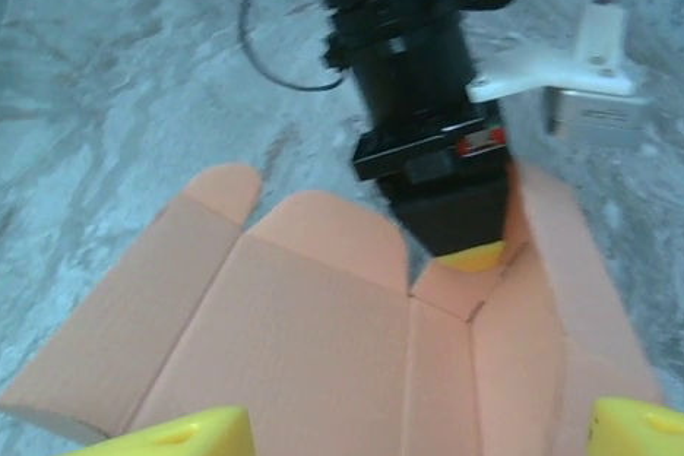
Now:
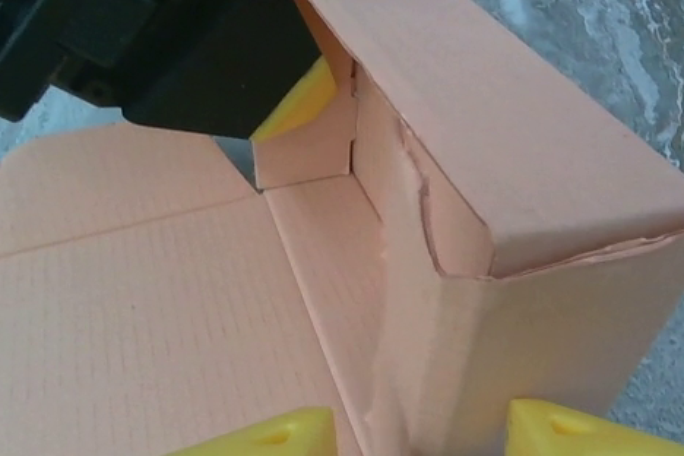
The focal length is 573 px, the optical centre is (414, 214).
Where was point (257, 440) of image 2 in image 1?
on the gripper
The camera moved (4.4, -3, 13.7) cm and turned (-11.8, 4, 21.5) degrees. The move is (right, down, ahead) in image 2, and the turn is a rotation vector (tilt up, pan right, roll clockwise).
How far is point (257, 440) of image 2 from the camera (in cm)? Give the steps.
Same point in image 1: it moves with the camera, so can't triangulate
Depth ≈ 7.7 cm
